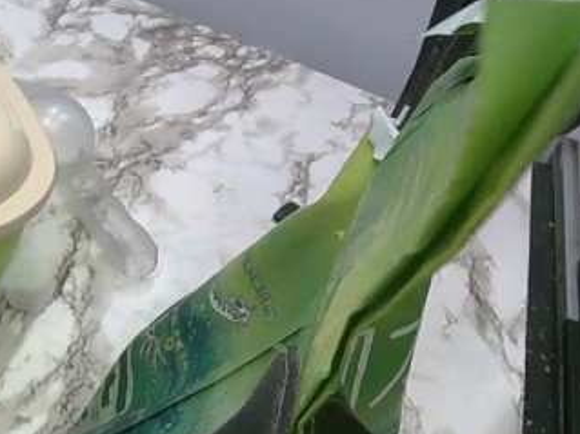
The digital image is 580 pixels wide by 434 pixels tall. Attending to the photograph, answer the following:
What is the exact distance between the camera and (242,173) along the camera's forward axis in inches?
22.83

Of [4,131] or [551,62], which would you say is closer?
[551,62]

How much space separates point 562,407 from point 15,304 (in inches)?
14.28

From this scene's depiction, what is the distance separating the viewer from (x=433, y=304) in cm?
51.7

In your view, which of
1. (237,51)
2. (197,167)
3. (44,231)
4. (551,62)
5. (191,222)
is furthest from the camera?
(237,51)

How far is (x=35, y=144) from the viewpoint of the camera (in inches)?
15.73

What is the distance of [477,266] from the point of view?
56.8cm

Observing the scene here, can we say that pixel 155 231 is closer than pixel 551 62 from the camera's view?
No

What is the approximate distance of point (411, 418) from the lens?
0.428m

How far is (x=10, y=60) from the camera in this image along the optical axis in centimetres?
61.5

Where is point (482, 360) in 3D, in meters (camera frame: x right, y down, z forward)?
(0.135, 0.101, 0.486)

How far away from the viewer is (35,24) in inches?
26.39

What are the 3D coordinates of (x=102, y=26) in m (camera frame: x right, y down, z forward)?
(-0.176, -0.179, 0.703)

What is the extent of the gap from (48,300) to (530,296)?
359mm

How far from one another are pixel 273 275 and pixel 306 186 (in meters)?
0.379

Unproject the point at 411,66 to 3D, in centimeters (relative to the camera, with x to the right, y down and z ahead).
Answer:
(13.0, -15.9, 76.9)

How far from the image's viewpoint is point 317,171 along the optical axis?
0.611 meters

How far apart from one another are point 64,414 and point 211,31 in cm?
48.4

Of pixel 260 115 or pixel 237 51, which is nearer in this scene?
pixel 260 115

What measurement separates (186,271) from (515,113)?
0.412m

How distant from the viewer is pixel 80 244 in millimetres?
473

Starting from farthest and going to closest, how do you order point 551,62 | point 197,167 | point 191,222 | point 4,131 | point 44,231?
point 197,167 → point 191,222 → point 44,231 → point 4,131 → point 551,62

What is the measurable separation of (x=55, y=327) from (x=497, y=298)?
1.061 ft
